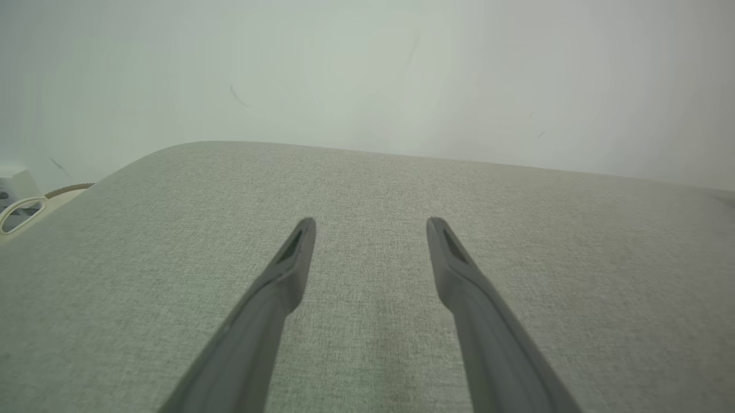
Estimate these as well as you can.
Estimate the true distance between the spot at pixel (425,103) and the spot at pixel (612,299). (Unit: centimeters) 39.0 cm
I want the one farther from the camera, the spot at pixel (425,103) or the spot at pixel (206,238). the spot at pixel (425,103)
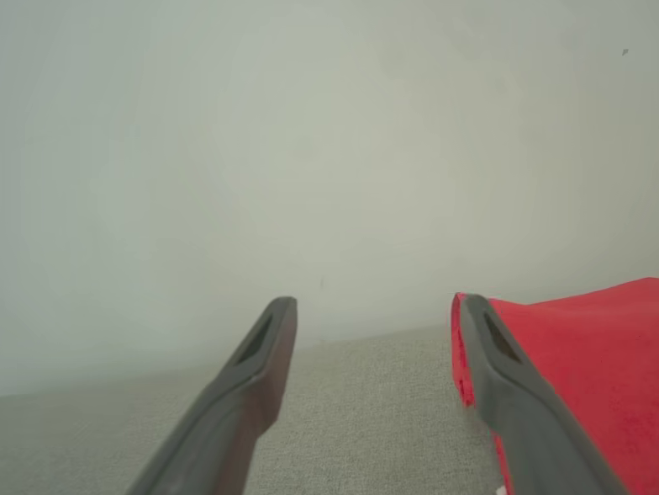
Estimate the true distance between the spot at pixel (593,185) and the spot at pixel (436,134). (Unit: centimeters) 15.9 cm
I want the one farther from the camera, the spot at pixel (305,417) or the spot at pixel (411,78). the spot at pixel (411,78)
